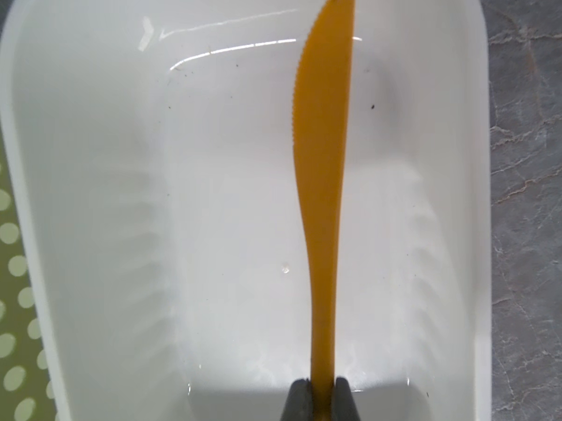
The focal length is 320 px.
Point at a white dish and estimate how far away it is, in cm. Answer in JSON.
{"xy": [152, 45], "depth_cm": 14.4}
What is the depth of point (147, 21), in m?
0.130
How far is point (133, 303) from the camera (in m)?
0.158
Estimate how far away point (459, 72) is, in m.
0.098
